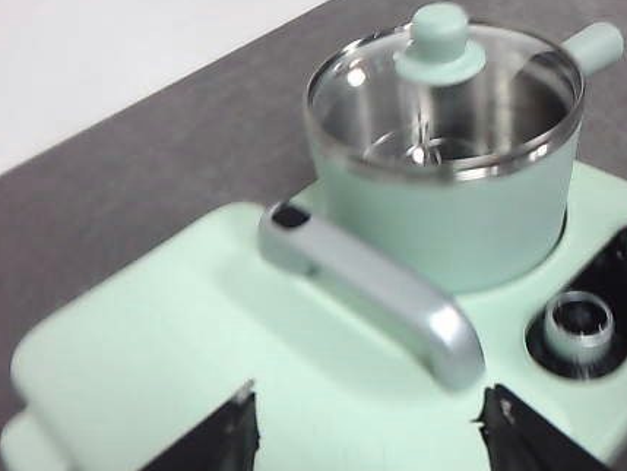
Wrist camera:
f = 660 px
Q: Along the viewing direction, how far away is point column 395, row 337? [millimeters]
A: 319
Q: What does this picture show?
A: It shows a mint green countertop cooking appliance with a silver handle across a flat panel and a lidded pot sitting behind it, seen from above a dark grey surface.
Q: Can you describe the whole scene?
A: A mint green kitchen appliance rests on a dark grey surface, with a smooth flat panel and a silver bar handle at the front and a matching pot with a clear lid behind it. A round control knob sits on a black panel at the right, and a plain white area fills the upper left corner. The dark tips of a gripper reach in from the bottom edge, and the image is slightly blurred.
